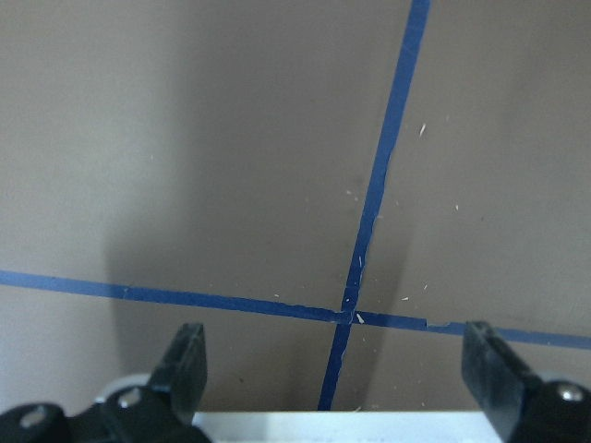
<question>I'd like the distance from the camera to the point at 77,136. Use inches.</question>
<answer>9.3 inches</answer>
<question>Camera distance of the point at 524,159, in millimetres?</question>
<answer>247 millimetres</answer>
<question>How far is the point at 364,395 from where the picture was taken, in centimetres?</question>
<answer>30.7 centimetres</answer>
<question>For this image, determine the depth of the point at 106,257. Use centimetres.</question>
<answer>26.2 centimetres</answer>
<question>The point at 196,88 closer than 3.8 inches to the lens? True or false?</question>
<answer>false</answer>
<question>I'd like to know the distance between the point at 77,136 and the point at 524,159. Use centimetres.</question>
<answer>25.1 centimetres</answer>
